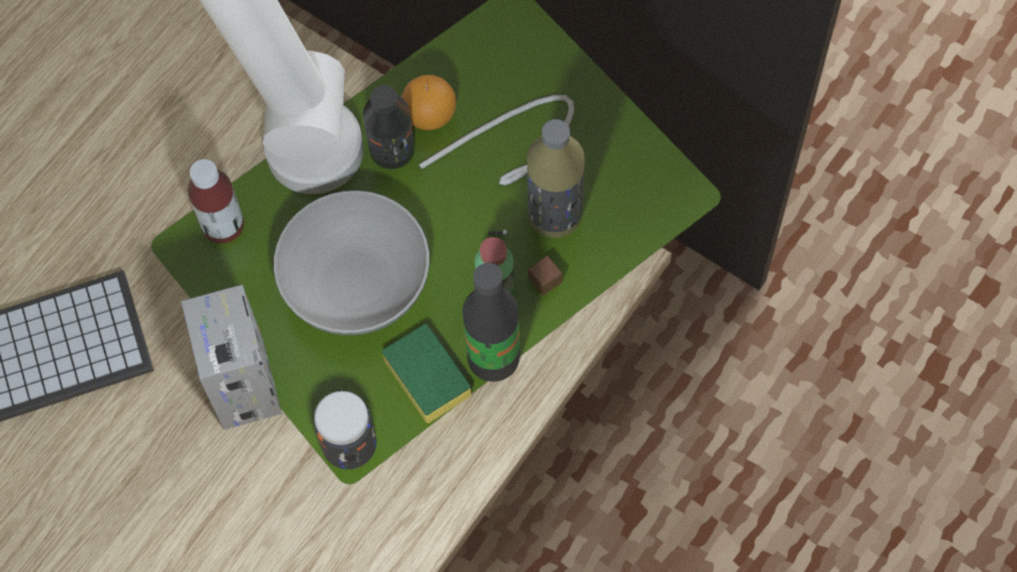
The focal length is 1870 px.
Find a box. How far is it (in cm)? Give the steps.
Pixel: (231, 357)
Edges: (197, 367), (264, 348)
Size in pixels = sqrt((264 - 197)**2 + (367 - 348)**2) = 70 px
Actual size ~ 7.3 cm
Depth = focal length * actual size / size in pixels = 1870 * 7.3 / 70 = 195.0 cm
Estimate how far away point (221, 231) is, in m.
2.167
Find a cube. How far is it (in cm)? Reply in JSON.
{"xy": [545, 276], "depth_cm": 214.1}
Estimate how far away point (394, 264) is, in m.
2.175
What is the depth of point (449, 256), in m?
2.185
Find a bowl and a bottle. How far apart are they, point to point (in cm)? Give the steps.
Bowl: at (351, 262), depth ~ 218.0 cm
Bottle: at (388, 129), depth ~ 214.7 cm
Difference across the image ~ 16.0 cm
Depth difference = 218.0 - 214.7 = 3.3 cm
Distance = sqrt(difference across the image**2 + depth difference**2) = sqrt(16.0**2 + 3.3**2) = 16.3 cm
